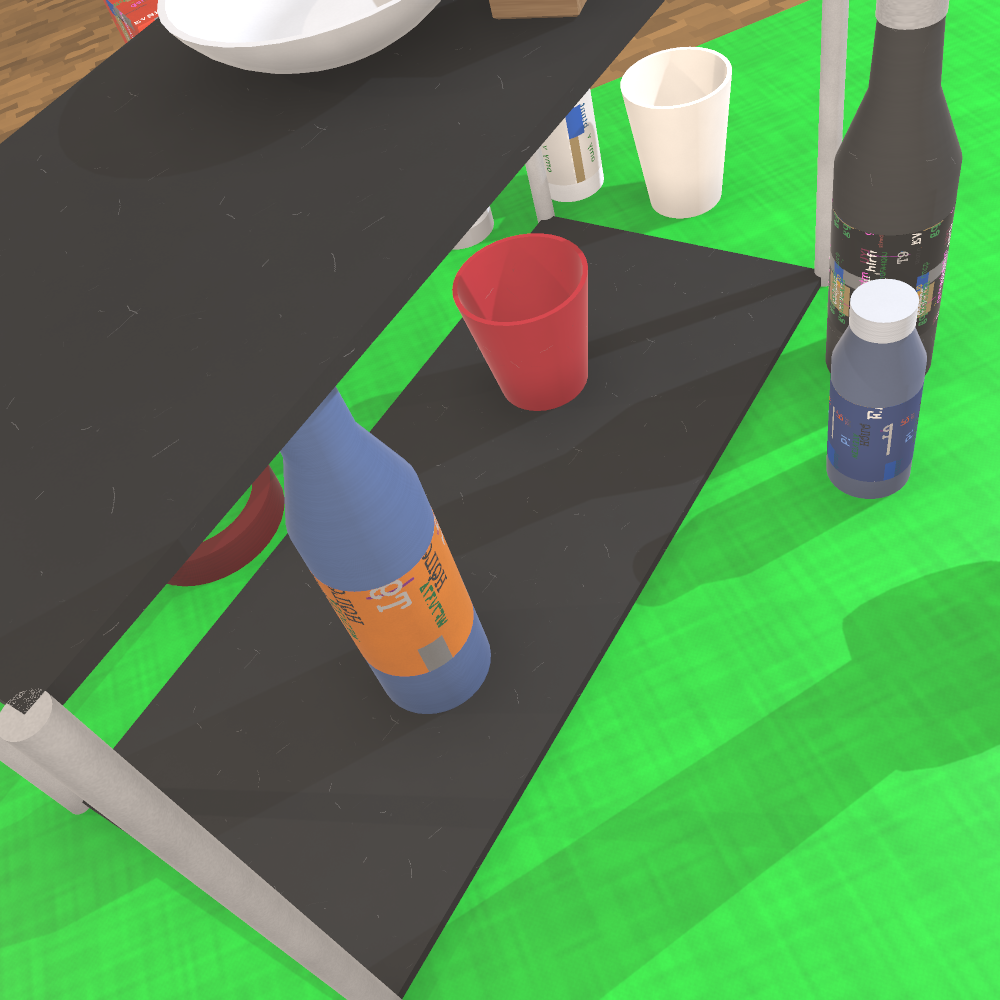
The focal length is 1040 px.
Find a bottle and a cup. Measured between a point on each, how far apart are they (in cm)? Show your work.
Bottle: at (876, 391), depth ~ 49.9 cm
Cup: at (525, 290), depth ~ 64.5 cm
Difference in the image plane ~ 18.2 cm
Depth difference = 64.5 - 49.9 = 14.6 cm
Distance = sqrt(difference in the image plane**2 + depth difference**2) = sqrt(18.2**2 + 14.6**2) = 23.3 cm
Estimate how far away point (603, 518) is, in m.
0.583
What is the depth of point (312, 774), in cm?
52.3
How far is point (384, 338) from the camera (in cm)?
72.9
